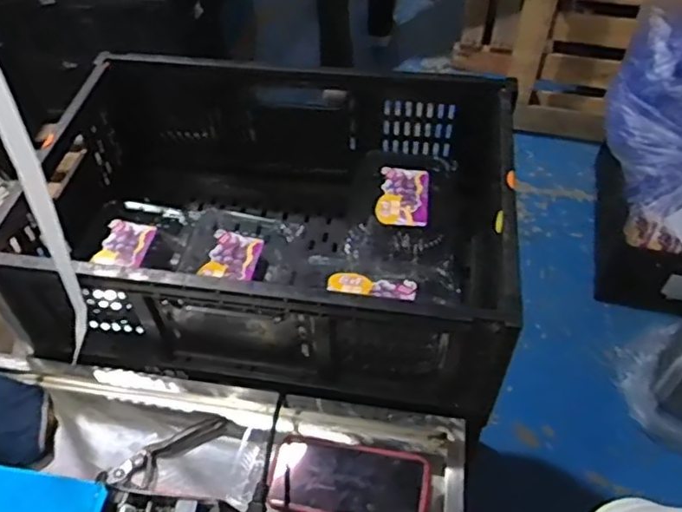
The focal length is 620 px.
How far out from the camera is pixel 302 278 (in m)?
0.908

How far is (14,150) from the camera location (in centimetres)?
53.9

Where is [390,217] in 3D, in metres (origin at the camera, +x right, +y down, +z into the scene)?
(0.067, -0.053, 0.851)

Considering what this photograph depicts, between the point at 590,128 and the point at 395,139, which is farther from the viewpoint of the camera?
the point at 590,128

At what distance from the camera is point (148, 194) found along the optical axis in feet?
3.330

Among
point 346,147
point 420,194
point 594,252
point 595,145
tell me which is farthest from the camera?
point 595,145

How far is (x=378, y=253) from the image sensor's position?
0.855 meters

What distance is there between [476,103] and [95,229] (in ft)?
1.819

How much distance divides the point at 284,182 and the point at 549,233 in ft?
4.014

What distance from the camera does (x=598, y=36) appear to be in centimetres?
239.5

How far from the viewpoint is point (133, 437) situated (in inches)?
28.21

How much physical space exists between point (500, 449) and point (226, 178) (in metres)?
1.006

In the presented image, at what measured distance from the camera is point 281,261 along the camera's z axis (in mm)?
908

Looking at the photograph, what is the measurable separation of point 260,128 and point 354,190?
182 mm

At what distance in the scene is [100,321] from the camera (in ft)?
2.464

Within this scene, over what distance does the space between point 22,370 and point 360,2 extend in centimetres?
239.1

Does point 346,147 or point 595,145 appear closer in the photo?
point 346,147

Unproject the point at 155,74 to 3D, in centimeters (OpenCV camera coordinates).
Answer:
(-28.2, -27.5, 93.0)

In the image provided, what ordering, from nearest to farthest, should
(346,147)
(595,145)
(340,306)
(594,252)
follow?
(340,306)
(346,147)
(594,252)
(595,145)

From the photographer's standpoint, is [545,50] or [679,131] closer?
[679,131]

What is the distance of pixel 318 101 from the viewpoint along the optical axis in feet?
3.011

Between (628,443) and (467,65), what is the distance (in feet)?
5.334

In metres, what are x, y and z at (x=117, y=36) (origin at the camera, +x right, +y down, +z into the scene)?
(-0.734, -0.721, 2.006)
